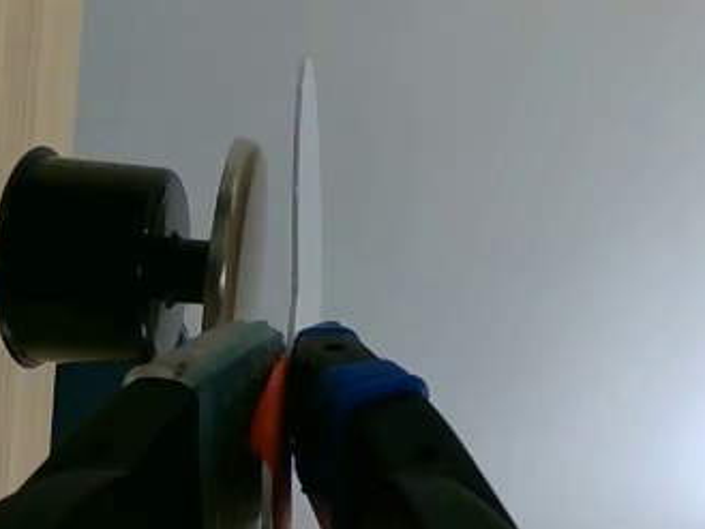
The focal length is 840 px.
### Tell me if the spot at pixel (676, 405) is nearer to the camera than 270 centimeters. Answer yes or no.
Yes

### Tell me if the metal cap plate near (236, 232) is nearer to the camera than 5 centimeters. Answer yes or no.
No

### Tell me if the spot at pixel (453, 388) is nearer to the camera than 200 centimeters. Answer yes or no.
Yes

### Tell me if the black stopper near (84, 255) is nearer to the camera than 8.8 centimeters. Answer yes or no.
No

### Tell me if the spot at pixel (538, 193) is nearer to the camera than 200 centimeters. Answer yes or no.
Yes

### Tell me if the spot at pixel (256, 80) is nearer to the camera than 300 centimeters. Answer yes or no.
Yes

